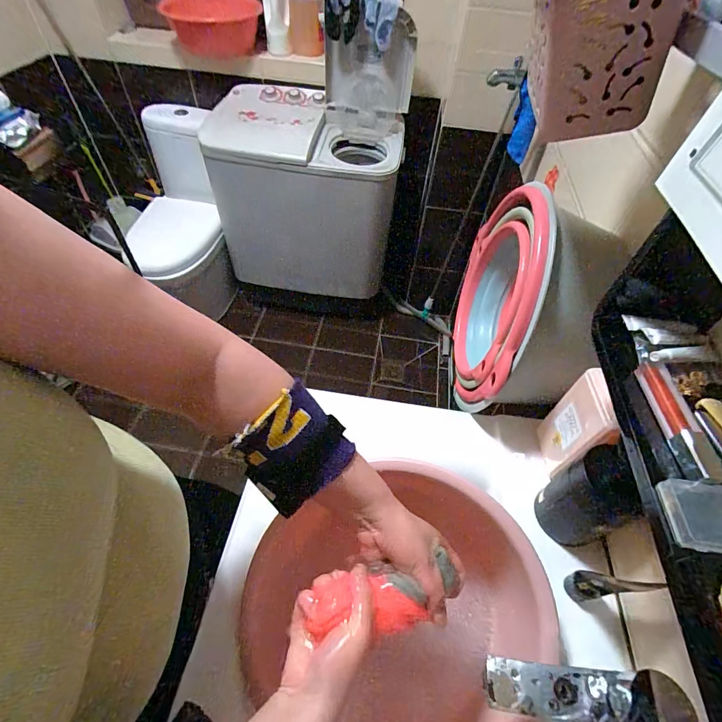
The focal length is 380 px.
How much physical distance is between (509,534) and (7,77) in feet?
9.139

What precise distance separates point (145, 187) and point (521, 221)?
206.7 centimetres

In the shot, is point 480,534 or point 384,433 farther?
point 384,433

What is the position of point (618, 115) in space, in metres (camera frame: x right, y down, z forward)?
(0.247, -0.236, 0.362)

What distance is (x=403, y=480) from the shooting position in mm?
591

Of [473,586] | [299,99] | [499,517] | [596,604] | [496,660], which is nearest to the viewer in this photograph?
[496,660]

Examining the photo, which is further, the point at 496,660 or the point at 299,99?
the point at 299,99

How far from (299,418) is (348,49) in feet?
5.379

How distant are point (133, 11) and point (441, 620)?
2579 mm

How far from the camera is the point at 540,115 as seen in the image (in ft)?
1.379

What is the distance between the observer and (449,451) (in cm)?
63.0

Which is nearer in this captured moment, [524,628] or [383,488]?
[383,488]

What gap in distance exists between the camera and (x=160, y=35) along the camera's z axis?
179.5 cm

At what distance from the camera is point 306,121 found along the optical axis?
58.10 inches

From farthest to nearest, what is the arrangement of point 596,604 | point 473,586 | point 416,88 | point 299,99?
point 299,99 → point 416,88 → point 473,586 → point 596,604

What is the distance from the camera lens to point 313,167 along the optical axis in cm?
139.9

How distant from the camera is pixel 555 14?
33.7cm

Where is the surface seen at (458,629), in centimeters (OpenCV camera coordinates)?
(12.9, 35.6, 50.0)

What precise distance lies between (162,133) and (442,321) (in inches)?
62.81

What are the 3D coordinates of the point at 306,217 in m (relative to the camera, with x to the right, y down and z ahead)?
(-0.231, -0.612, 1.608)

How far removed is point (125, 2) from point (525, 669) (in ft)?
8.765

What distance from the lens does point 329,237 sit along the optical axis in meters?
1.683

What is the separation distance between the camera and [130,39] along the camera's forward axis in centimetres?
192.5
